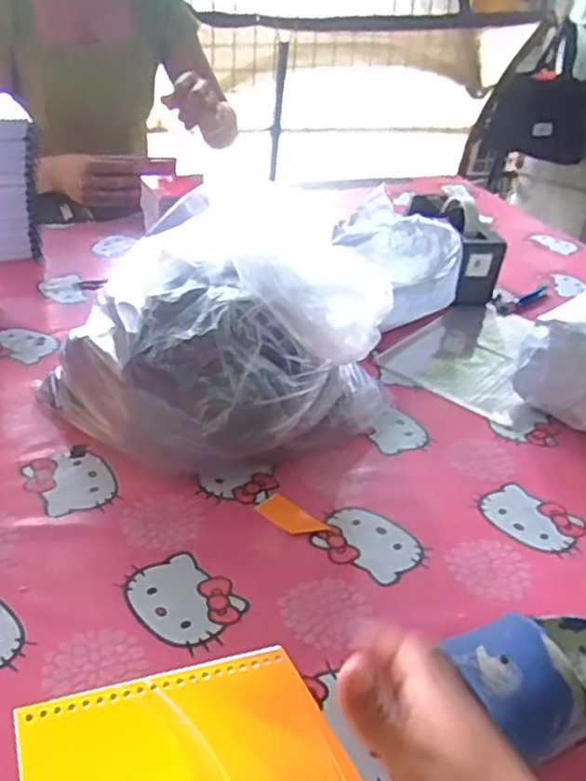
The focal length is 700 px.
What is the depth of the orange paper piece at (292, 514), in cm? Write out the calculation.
Opposite edges: (255, 507), (330, 529)
Physical size ≈ 6.6 cm
Apparent size = sqrt((330 - 255)^2 + (529 - 507)^2) = 78 px
Distance = focal length * physical size / apparent size = 700 * 6.6 / 78 = 59.2 cm
